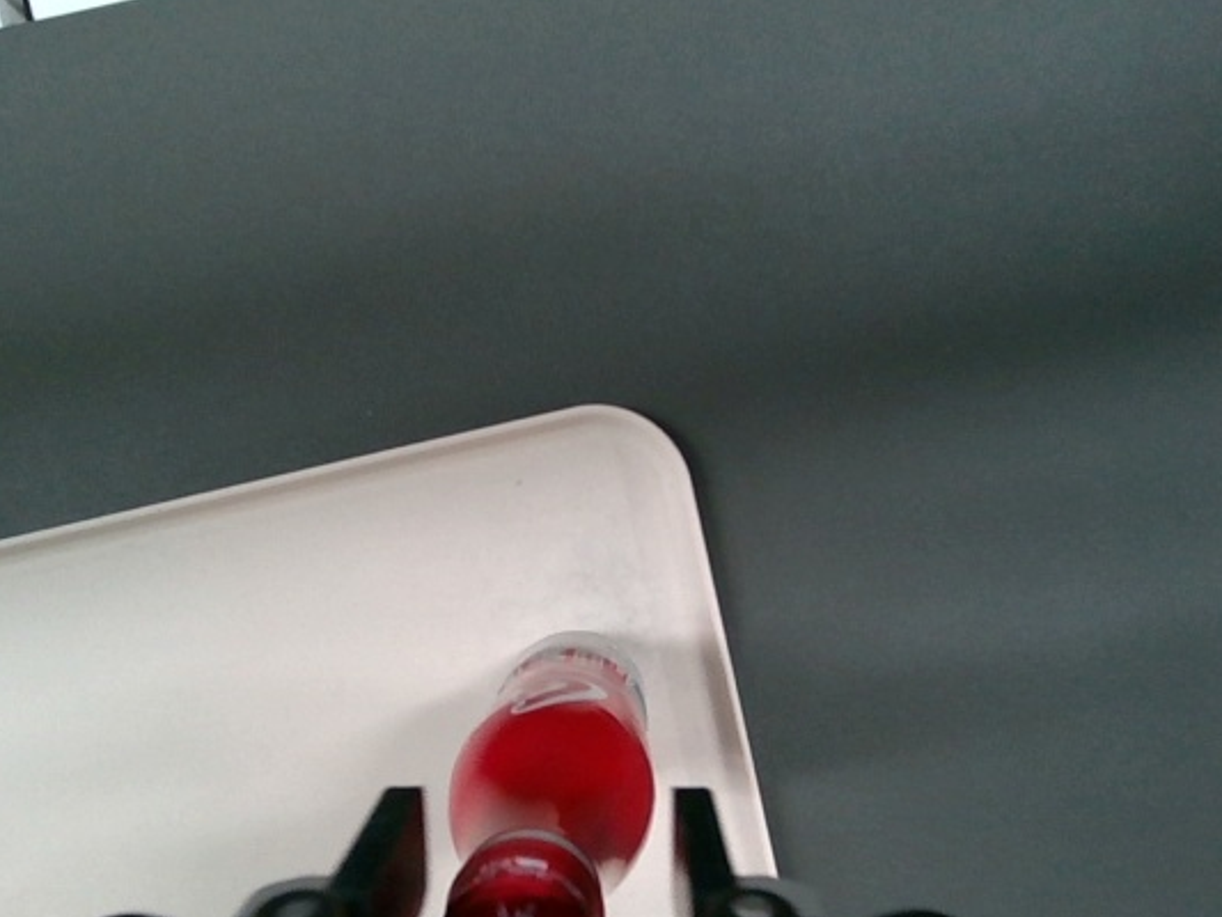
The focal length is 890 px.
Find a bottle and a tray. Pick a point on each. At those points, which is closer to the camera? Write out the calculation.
Bottle: pixel (551, 798), depth ≈ 19.5 cm
Tray: pixel (150, 711), depth ≈ 32.8 cm
Compare the depths: 19.5 < 32.8
Closer: bottle
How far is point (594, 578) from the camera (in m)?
0.326
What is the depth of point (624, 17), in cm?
32.0
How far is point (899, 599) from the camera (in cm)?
32.5
